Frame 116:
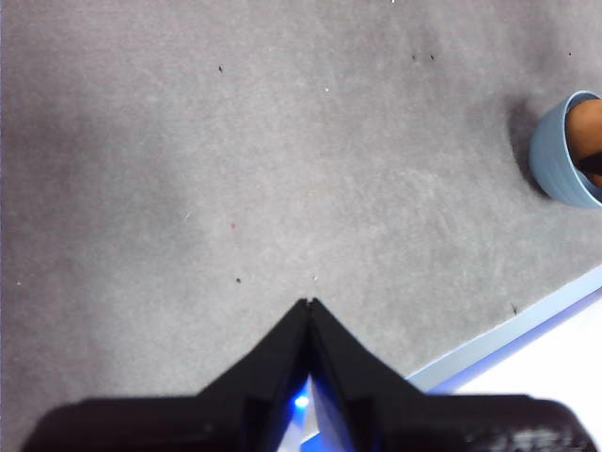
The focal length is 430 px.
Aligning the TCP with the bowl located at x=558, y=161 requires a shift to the right.
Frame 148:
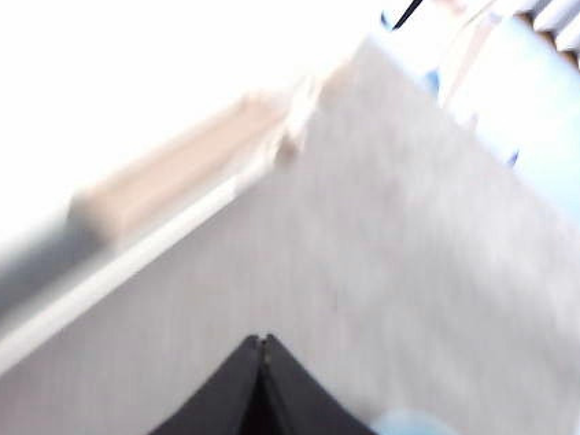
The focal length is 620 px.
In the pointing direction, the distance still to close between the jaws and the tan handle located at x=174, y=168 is 18.6cm.
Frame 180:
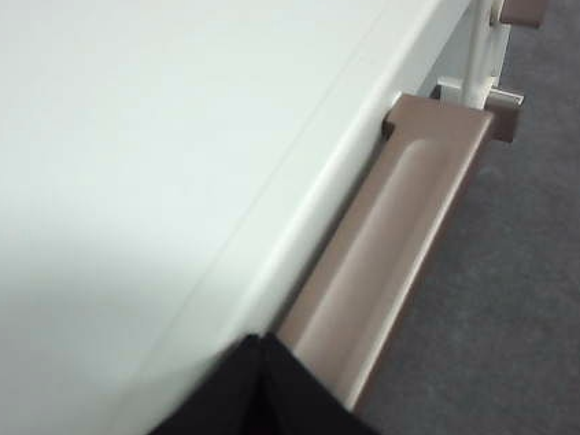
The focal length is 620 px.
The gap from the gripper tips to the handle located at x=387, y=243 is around 5.0cm.
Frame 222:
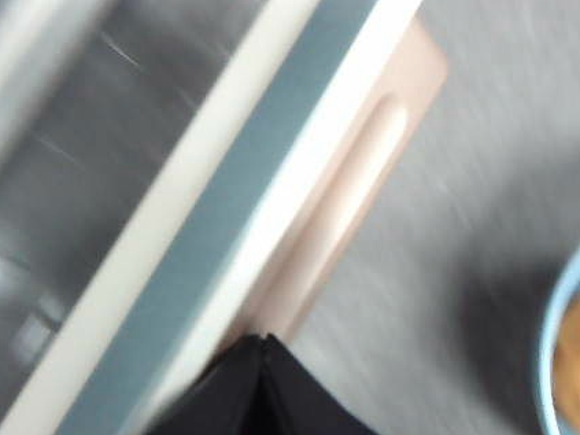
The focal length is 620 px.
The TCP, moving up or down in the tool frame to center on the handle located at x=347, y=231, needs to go 2.1cm up.
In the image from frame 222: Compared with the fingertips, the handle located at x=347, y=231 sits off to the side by 1.9cm to the right.
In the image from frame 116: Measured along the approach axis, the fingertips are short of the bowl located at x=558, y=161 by 29.2cm.
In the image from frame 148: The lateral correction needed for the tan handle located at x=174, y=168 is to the left.
